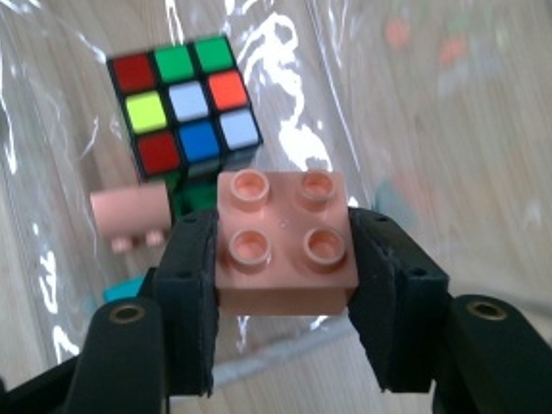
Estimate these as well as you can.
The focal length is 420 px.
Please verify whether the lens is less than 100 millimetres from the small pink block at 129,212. Nope.
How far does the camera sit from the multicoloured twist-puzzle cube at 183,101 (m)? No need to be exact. Somewhere near 0.18 metres.
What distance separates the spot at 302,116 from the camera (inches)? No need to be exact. About 10 inches.
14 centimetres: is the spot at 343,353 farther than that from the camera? Yep.
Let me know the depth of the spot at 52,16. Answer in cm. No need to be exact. 22 centimetres from the camera.
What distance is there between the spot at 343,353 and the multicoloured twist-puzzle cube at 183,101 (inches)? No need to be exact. Somewhere around 6 inches.
